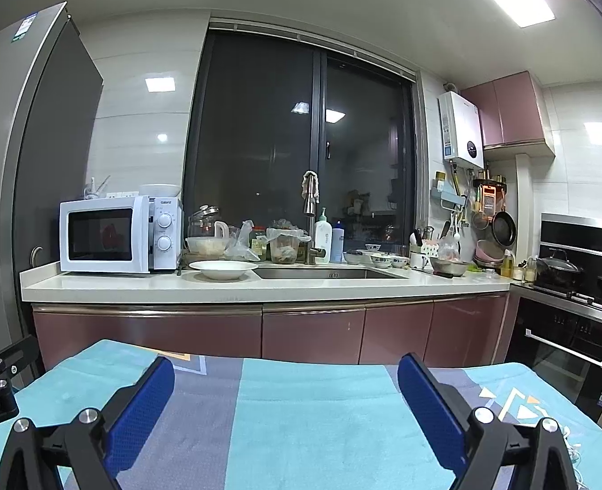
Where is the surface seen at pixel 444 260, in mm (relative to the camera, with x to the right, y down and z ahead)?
(764, 58, 1322)

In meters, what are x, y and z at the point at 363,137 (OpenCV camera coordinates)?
(0.402, -0.701, 1.659)

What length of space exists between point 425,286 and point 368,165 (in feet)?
3.256

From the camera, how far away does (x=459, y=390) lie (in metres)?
0.369

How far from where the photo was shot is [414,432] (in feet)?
0.908

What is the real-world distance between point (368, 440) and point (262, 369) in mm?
225

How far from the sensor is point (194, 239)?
0.983 metres

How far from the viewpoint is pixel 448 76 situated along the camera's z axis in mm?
1636

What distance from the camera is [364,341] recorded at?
2.845 ft

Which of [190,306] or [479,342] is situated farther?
[479,342]

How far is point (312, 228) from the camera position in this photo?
1330 millimetres

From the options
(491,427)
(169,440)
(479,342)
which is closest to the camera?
(491,427)

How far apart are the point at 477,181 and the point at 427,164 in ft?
1.724

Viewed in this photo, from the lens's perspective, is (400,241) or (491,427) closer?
(491,427)

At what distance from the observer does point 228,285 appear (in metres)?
0.736

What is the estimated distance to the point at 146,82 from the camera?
105.0cm

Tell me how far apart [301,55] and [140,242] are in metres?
1.468

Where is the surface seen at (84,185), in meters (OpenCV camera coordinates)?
(-0.989, -0.317, 0.967)

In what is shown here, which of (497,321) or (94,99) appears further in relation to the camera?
(497,321)

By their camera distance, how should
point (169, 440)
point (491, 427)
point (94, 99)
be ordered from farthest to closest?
point (94, 99), point (169, 440), point (491, 427)

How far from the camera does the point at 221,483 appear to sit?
0.607 ft

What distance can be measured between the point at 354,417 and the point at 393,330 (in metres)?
0.654

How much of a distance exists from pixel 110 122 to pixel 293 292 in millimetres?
1189
